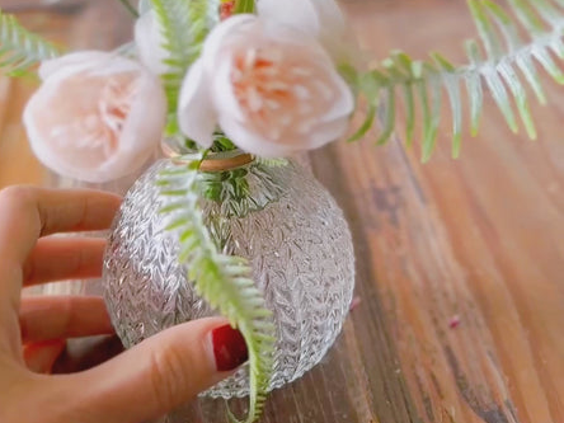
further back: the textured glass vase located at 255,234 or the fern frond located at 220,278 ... The textured glass vase.
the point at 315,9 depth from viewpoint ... 0.525 m.
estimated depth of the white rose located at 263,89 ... 0.501 m.
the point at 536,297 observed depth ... 0.717 m.
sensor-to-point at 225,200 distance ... 0.616 m.
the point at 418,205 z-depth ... 0.800 m.
